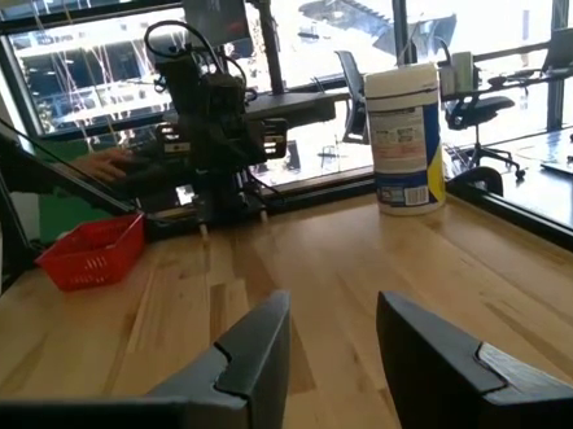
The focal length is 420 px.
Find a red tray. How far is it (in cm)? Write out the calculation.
Position in the image: (91, 258)
Opposite edges: (38, 264), (143, 245)
Size in pixels = √((143 − 38)² + (264 − 245)²) = 107 px
Physical size ≈ 15.1 cm
Distance from the camera = focal length × physical size ÷ size in pixels = 420 × 15.1 ÷ 107 = 59.3 cm
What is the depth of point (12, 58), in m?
2.966
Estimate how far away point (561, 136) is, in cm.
348.1
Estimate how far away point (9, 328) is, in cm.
52.4
